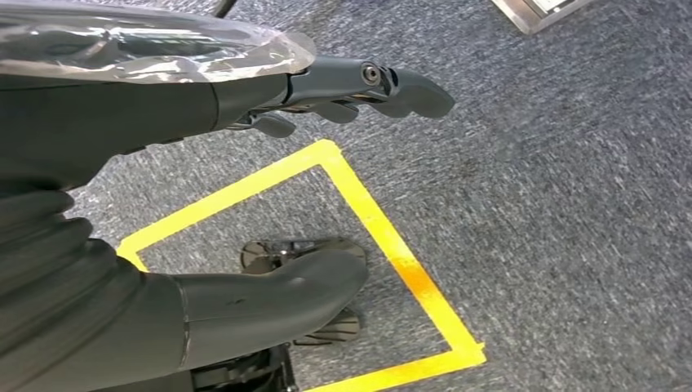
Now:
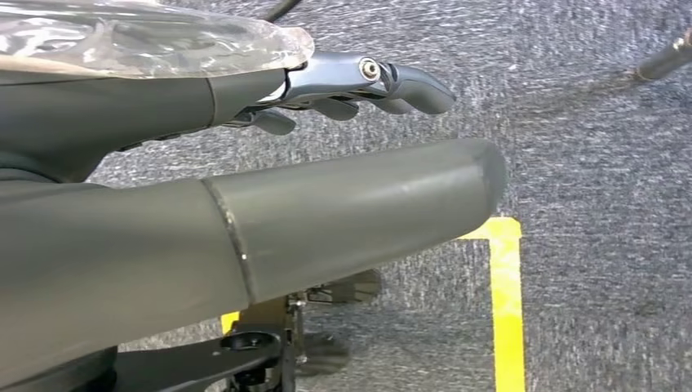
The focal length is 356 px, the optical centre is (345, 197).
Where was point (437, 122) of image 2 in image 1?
hidden
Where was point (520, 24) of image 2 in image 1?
out of view
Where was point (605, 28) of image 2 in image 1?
out of view
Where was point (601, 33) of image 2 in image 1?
out of view
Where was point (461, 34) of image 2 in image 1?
out of view
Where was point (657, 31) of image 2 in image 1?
out of view
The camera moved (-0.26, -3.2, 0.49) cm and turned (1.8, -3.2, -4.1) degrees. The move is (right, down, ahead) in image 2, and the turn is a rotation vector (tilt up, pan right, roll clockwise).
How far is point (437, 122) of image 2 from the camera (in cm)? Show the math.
Match in image 1: hidden, so can't triangulate
Depth: about 52.4 cm
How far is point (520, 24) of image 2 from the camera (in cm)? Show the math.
Match in image 1: out of view, so can't triangulate
Depth: about 50.2 cm
